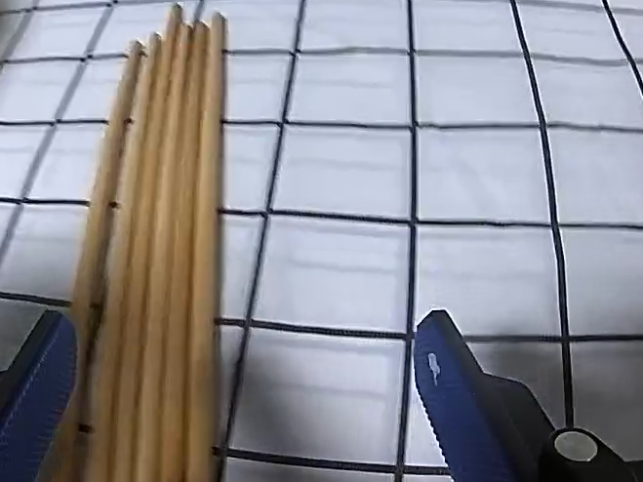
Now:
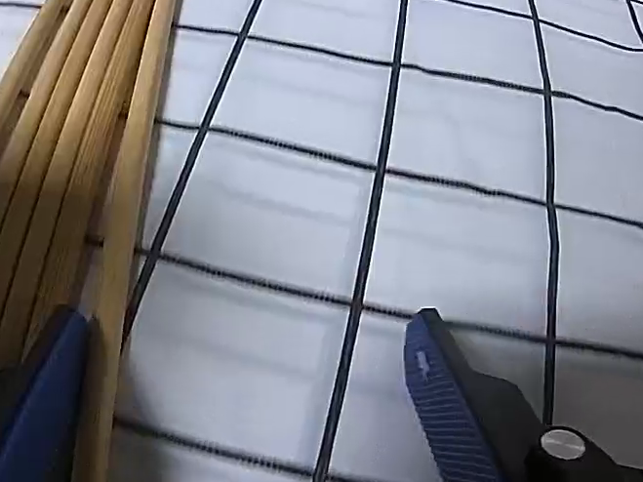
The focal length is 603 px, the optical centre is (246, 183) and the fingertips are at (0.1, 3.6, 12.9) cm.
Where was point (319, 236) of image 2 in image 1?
[372, 286]
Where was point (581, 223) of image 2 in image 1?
[582, 236]
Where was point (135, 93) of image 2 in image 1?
[200, 188]
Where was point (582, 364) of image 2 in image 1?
[594, 353]
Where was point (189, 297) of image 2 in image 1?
[277, 351]
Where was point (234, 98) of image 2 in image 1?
[286, 182]
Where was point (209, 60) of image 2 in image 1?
[259, 152]
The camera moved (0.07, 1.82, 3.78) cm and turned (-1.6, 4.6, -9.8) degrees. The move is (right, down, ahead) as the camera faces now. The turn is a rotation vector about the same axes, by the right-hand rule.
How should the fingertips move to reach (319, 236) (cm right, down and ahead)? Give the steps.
Same point in image 1: (372, 286)
Lens distortion: too large to triangulate
Depth by eye ≈ 14.0 cm
Right of the camera = (x - centre x) × depth / focal length = (319 - 246) × 14.0 / 603 = 1.7 cm
Down from the camera = (y - centre y) × depth / focal length = (236 - 183) × 14.0 / 603 = 1.2 cm
Offset = (right, down, depth) - fingertips = (1.7, 1.2, 14.0) - (0.1, 3.6, 12.9) = (1.6, -2.4, 1.1) cm
Between the fingers? no
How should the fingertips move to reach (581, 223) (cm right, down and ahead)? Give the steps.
Same point in image 1: (582, 236)
Lens distortion: significant, but it mostly cancels in the depth
With the camera's turn undone = (582, 236) rotated by (1.6, -4.6, 9.8) degrees = (509, 267)
Disparity in x = 509 - 581 = -72 px
Pixels from centre = 509 - 246 = 263 px
Depth = (focal length × move right - pixels from centre × move ahead) / disparity = (603 × 0.07 - 263 × 3.78) / (-72) = (42.21 - 994.14) / (-72) = -951.93 / (-72) = 13.2 cm
Right of the camera ≈ 8.3 cm
Down from the camera ≈ 1.0 cm
Offset = (right, down, depth) - fingertips = (8.3, 1.0, 13.2) - (0.1, 3.6, 12.9) = (8.2, -2.6, 0.3) cm
Between the fingers? no
